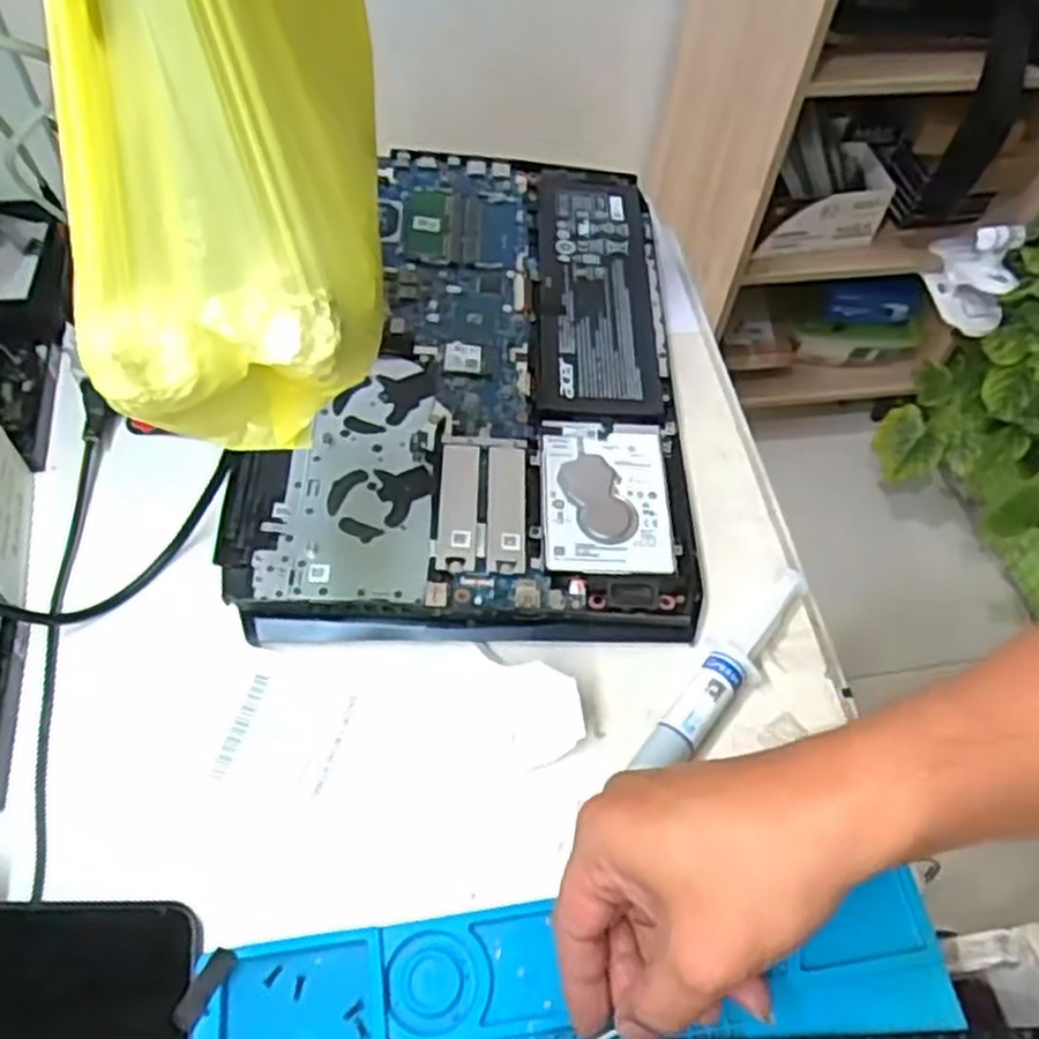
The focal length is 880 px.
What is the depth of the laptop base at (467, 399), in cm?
54.6
